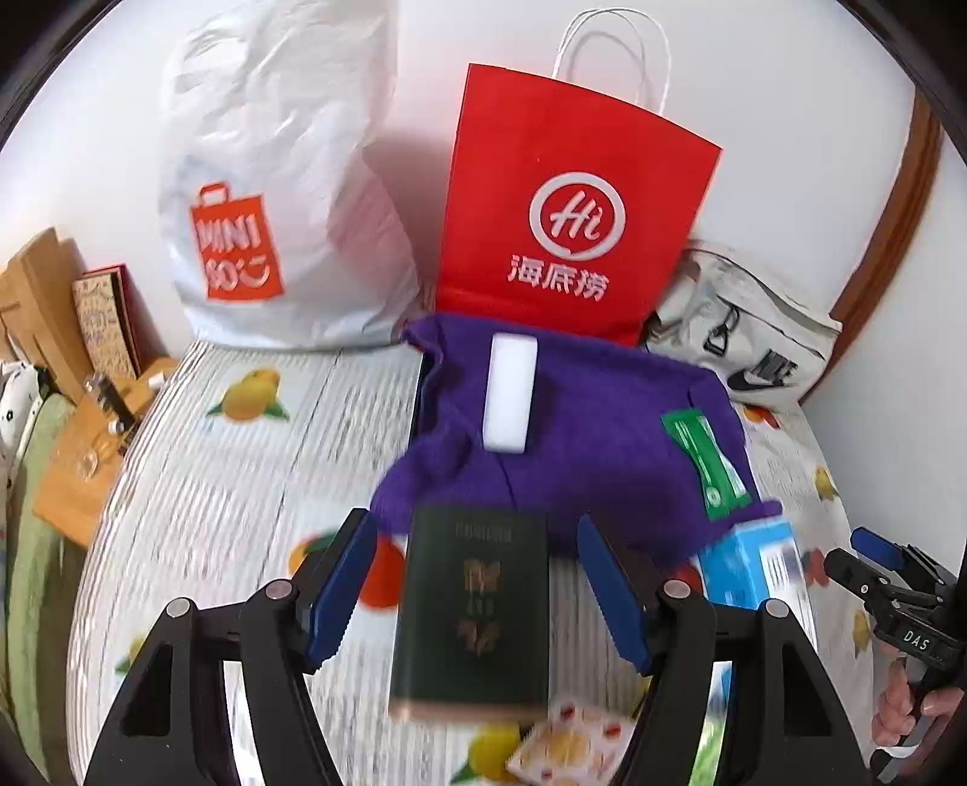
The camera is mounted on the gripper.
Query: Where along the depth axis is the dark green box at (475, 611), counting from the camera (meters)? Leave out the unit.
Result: 0.168
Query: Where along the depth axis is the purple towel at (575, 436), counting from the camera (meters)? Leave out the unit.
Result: 0.327
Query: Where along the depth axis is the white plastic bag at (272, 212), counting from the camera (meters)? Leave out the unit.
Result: 0.194
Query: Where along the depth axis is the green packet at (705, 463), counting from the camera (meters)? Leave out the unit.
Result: 0.326
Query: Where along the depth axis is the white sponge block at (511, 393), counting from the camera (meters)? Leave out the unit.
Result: 0.259
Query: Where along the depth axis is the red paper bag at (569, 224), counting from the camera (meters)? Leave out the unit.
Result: 0.287
